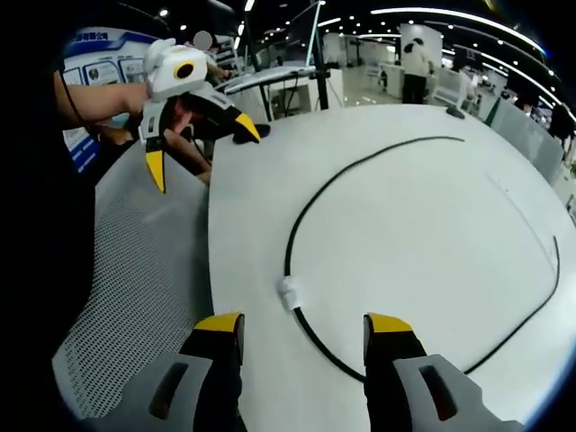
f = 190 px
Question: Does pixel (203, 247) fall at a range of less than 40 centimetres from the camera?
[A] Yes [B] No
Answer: [A] Yes

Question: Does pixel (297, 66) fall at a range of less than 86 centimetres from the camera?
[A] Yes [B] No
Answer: [A] Yes

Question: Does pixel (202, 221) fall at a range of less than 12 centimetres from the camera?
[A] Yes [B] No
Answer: [B] No

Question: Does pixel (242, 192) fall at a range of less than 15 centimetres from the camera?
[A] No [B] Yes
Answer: [A] No

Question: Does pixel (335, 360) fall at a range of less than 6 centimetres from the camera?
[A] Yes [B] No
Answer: [B] No

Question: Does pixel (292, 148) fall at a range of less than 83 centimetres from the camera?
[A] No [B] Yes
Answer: [B] Yes

